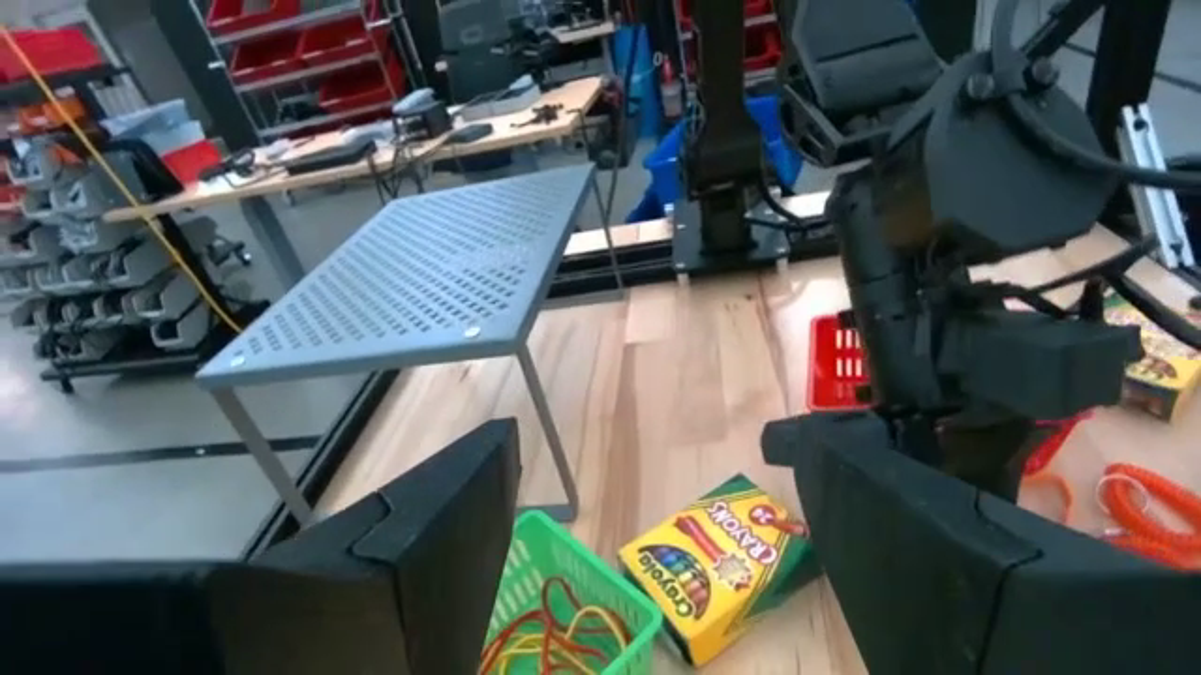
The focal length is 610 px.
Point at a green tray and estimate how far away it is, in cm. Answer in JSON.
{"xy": [548, 554], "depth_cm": 36.1}
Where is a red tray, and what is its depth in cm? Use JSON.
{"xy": [265, 57], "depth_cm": 421.7}
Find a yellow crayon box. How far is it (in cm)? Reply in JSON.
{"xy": [719, 563], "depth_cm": 34.2}
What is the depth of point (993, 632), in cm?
6.0
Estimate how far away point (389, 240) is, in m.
0.548
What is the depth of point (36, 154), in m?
2.139
